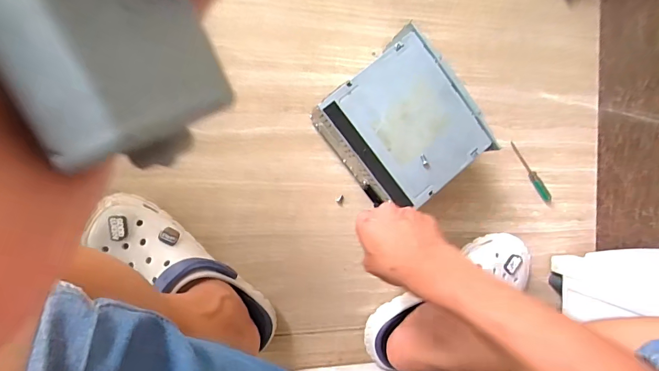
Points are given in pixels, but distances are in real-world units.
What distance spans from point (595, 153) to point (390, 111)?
0.374 meters

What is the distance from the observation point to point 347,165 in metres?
0.539

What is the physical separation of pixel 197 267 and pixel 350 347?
256mm

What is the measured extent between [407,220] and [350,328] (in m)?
0.248

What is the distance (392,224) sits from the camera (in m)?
0.387

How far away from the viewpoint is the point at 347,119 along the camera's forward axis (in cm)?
45.5

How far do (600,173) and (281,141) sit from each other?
0.497 metres

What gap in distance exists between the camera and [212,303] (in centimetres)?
40.6

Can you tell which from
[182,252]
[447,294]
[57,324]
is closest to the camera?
[57,324]

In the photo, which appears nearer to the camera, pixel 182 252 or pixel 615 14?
pixel 182 252

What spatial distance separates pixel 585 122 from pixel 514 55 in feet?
0.499

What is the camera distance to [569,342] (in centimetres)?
26.8

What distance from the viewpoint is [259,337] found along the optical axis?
1.599 feet

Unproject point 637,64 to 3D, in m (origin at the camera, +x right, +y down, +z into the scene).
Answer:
(0.479, -0.189, 0.604)

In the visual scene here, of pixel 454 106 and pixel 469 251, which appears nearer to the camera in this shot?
pixel 454 106

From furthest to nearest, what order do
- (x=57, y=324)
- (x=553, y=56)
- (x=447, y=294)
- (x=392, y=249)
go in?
(x=553, y=56), (x=392, y=249), (x=447, y=294), (x=57, y=324)

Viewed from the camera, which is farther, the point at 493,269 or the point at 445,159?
the point at 493,269

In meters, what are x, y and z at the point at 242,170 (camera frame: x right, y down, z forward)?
(-0.119, -0.021, 0.532)

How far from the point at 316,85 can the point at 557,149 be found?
0.384 m

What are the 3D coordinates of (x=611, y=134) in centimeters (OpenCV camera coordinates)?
(44.3, -8.0, 60.9)

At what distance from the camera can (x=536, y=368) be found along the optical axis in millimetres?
268

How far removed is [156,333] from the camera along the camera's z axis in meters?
0.236

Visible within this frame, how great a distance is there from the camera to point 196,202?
0.517 meters
